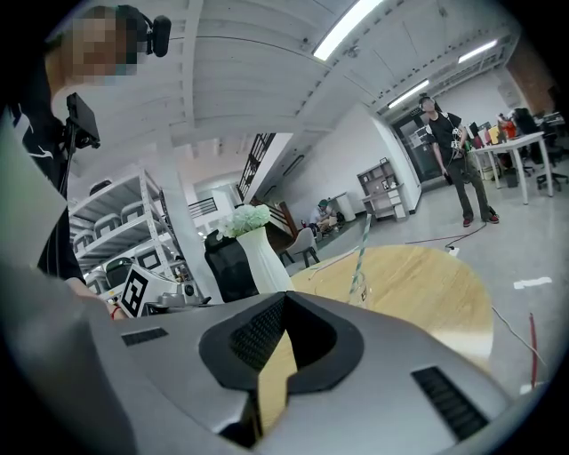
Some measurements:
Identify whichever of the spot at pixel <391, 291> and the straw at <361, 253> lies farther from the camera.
spot at pixel <391, 291>
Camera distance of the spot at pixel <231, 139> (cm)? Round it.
415
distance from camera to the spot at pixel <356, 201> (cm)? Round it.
339
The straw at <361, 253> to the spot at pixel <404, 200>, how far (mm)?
3360
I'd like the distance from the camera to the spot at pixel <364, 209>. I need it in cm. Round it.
330
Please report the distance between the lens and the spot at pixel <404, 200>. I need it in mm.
2381
